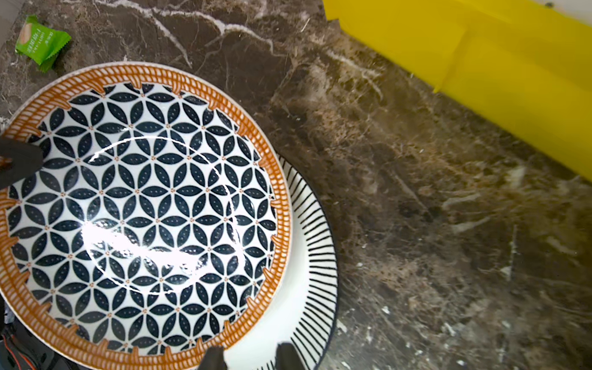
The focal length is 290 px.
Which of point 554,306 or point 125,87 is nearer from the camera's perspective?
point 125,87

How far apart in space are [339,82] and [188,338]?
8.81 inches

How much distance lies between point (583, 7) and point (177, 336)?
322 mm

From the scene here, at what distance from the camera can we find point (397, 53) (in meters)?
0.226

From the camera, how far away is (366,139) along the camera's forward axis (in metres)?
0.239

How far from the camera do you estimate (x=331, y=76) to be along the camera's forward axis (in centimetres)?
25.2

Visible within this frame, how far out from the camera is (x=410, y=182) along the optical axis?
9.01 inches

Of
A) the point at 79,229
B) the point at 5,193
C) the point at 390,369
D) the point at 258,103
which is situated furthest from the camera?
the point at 258,103

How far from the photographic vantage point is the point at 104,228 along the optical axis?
193 millimetres

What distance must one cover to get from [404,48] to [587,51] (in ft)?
0.326

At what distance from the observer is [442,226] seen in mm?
221

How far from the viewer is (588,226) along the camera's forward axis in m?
0.207

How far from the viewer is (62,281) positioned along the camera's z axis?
0.183 meters

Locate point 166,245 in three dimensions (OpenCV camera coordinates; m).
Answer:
(-0.098, 0.043, 0.204)

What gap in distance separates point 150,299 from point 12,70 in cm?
38.5

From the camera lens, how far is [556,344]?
0.656ft

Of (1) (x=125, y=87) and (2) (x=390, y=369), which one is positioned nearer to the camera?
(1) (x=125, y=87)

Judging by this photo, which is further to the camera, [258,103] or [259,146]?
[258,103]

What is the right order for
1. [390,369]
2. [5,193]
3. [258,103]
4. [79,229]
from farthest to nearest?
[258,103], [390,369], [79,229], [5,193]

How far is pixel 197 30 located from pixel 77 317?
0.871ft

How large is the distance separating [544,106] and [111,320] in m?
0.297

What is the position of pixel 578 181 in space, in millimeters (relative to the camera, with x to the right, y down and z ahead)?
(173, -1, 211)

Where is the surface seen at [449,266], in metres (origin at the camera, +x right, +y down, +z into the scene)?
(0.103, 0.053, 0.216)
